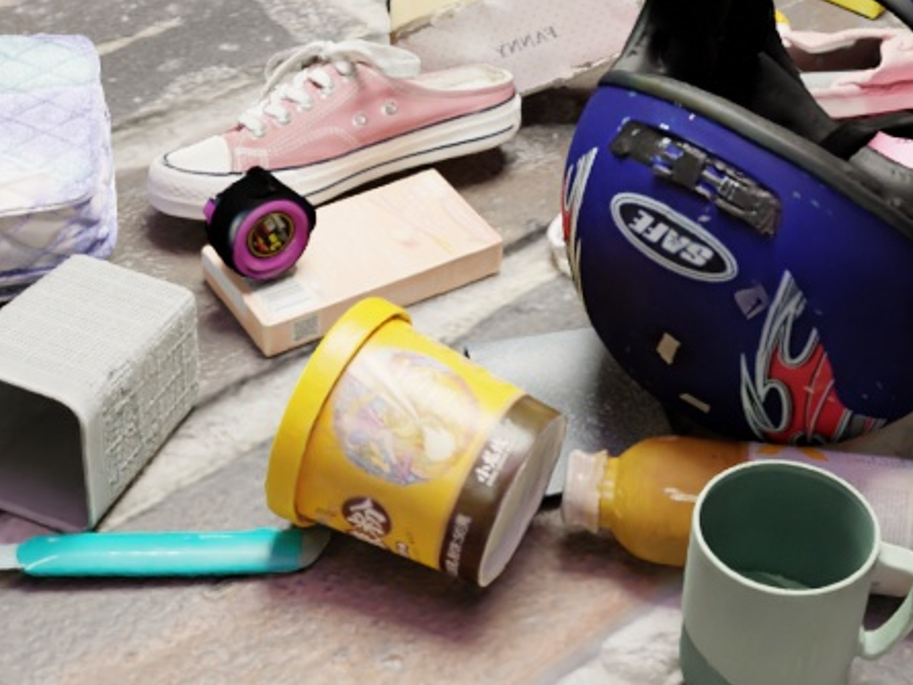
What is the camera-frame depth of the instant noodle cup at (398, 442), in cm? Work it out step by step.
Edges: (294, 390), (537, 512)
True size parallel to the image plane ≈ 13.5 cm
Size in the image = √((537 − 294)² + (512 − 390)²) = 272 px
Focal length ≈ 1880 px
Distance from the camera = focal length × true size / size in the image = 1880 × 13.5 / 272 = 93.3 cm
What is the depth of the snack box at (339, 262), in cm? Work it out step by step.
Edges: (227, 308), (481, 215)
True size parallel to the image plane ≈ 16.0 cm
Size in the image = √((481 − 227)² + (308 − 215)²) = 270 px
Distance from the camera = focal length × true size / size in the image = 1880 × 16.0 / 270 = 111.4 cm
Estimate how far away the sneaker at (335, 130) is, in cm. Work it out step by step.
Edges: (147, 191), (511, 74)
True size parallel to the image plane ≈ 23.6 cm
Size in the image = √((511 − 147)² + (191 − 74)²) = 382 px
Distance from the camera = focal length × true size / size in the image = 1880 × 23.6 / 382 = 116.1 cm
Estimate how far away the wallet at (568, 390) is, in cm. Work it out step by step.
Edges: (472, 344), (558, 495)
True size parallel to the image plane ≈ 9.5 cm
Size in the image = √((558 − 472)² + (495 − 344)²) = 174 px
Distance from the camera = focal length × true size / size in the image = 1880 × 9.5 / 174 = 102.6 cm
